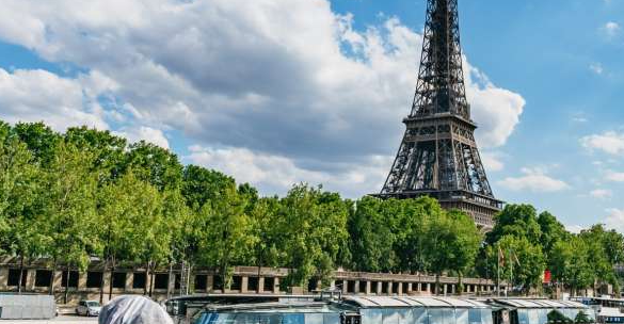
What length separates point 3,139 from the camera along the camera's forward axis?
61.9 meters

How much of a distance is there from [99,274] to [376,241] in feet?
97.2

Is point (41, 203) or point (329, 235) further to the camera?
point (329, 235)

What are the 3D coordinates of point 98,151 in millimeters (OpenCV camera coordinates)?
(-18752, -675, 65159)

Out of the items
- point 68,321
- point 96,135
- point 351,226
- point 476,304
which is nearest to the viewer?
point 68,321

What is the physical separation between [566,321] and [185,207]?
104 ft

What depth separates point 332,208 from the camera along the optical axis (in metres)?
66.0

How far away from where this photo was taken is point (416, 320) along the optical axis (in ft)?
132

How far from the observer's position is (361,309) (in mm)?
38073

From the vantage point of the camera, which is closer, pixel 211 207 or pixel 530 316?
pixel 530 316

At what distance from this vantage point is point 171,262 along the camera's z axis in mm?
56305

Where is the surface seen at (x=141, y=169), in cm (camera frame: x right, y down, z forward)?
(-1507, 93, 6478)

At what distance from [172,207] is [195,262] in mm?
5894

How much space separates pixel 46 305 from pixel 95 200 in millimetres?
11103

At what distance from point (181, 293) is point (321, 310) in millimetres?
24898

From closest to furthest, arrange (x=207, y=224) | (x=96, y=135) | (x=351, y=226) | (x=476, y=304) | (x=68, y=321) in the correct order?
(x=68, y=321), (x=476, y=304), (x=207, y=224), (x=96, y=135), (x=351, y=226)

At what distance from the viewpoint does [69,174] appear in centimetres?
4986

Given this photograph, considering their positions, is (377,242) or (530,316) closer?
(530,316)

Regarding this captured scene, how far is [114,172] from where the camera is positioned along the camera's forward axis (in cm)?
6653

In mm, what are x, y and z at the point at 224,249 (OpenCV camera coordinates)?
(-6679, 7041, 54687)

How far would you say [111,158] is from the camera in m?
65.0

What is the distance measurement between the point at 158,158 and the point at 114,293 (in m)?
15.4

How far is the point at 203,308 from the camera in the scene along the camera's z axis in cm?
3451
